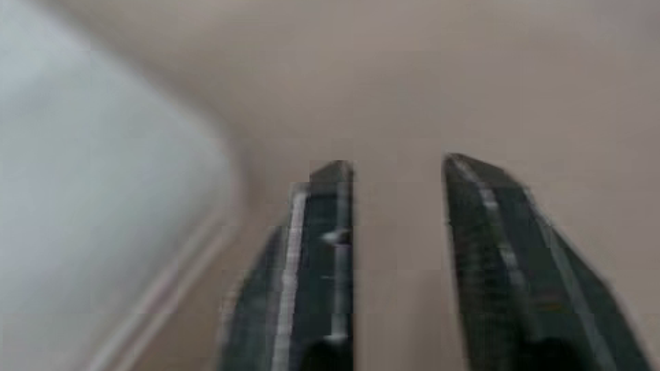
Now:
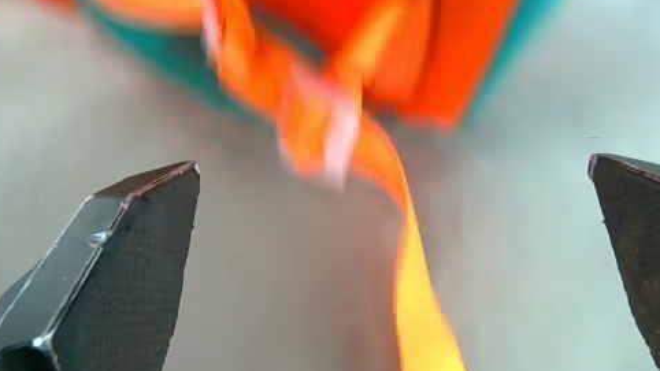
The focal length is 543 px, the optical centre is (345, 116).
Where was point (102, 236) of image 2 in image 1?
on the gripper
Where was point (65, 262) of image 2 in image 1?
on the gripper
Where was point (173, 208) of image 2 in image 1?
on the gripper
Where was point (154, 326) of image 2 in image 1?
on the gripper
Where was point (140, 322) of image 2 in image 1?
on the gripper
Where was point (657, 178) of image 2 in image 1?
on the gripper
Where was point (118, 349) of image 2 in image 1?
on the gripper
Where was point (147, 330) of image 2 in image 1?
on the gripper
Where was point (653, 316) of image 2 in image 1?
on the gripper
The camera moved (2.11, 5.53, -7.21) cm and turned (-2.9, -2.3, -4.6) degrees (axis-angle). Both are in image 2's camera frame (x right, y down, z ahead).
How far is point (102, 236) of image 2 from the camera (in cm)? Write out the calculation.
In image 1: it moves with the camera, so can't triangulate
Depth ≈ 6.8 cm
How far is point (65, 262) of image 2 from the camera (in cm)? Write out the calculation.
In image 1: it moves with the camera, so can't triangulate
Depth ≈ 6.5 cm
